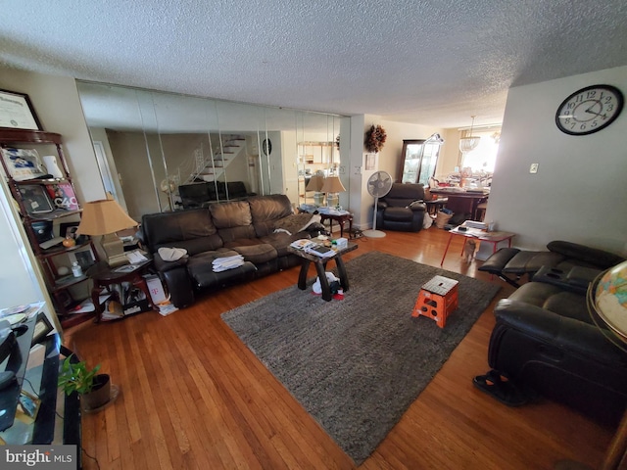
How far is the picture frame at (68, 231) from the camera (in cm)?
221.7
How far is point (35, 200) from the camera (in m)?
2.02
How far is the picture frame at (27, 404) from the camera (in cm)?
101.4
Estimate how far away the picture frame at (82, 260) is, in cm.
238.3
